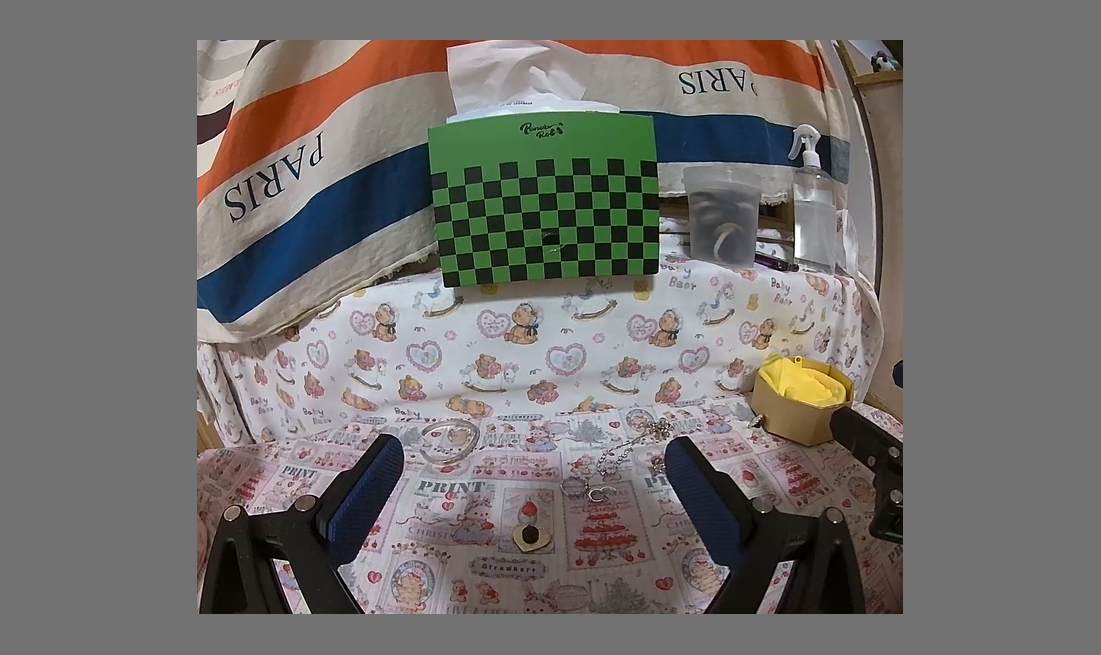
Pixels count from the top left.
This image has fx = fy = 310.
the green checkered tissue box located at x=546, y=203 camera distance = 22cm
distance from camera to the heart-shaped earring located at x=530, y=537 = 16cm
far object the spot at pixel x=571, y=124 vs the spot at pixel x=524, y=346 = the spot at pixel x=524, y=346
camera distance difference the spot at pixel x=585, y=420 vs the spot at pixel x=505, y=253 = 6cm
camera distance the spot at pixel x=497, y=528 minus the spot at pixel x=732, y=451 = -5cm
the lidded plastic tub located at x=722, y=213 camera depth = 27cm
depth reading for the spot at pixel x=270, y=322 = 23cm
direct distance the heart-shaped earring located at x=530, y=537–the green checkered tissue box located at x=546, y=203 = 23cm
